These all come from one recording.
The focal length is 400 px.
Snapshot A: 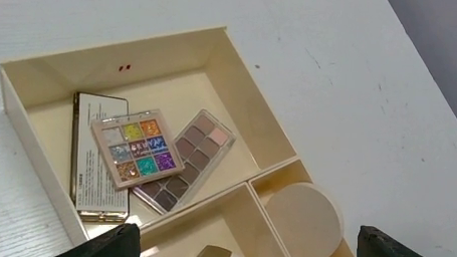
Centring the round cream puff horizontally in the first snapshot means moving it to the left.
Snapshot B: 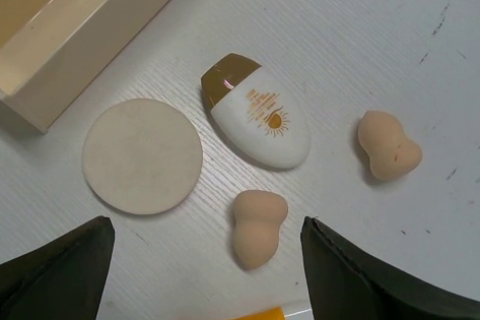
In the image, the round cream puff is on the left.
